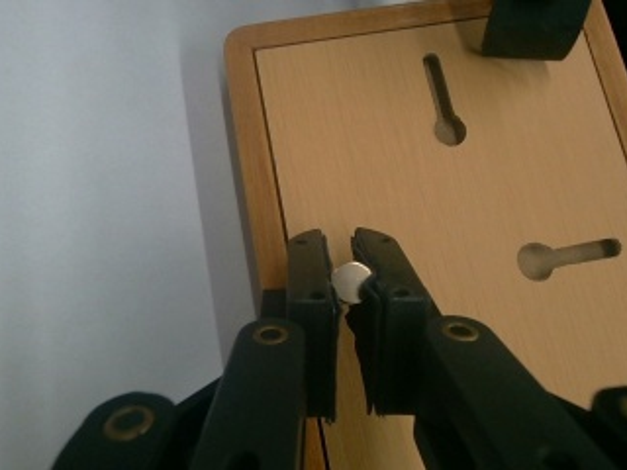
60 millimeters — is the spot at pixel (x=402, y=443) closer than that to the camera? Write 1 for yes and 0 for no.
0
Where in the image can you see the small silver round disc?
(x=351, y=282)
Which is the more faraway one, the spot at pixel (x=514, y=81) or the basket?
I can't find the basket in this picture.
